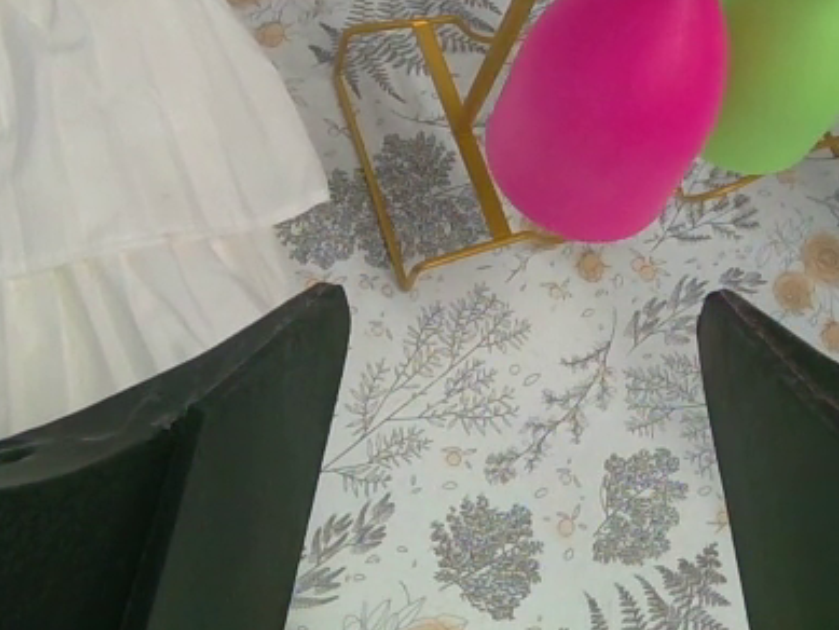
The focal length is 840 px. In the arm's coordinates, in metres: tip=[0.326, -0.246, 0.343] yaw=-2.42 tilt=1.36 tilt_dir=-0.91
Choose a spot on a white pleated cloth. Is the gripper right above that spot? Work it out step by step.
White pleated cloth: pixel (76, 154)
Going straight down, the gripper lands at: (340, 517)
Gap right in the image ≈ -0.152 m
Gap up in the image ≈ 0.159 m
Image right, in the arm's axes = (cos(yaw), sin(yaw)) = (cos(-2.42), sin(-2.42)) = (-0.751, -0.661)
Image up, in the arm's axes = (-sin(yaw), cos(yaw)) = (0.661, -0.751)
Move = gap right × image right + gap up × image up = -0.152 × (-0.751, -0.661) + 0.159 × (0.661, -0.751) = (0.219, -0.019) m
New position = tip + move = (0.326, -0.246) + (0.219, -0.019) = (0.545, -0.265) m
Length of the move = √(0.219² + (-0.019)²) = 0.220 m
Lined up (within 0.02 m)? 0.220 ≥ 0.02, so no
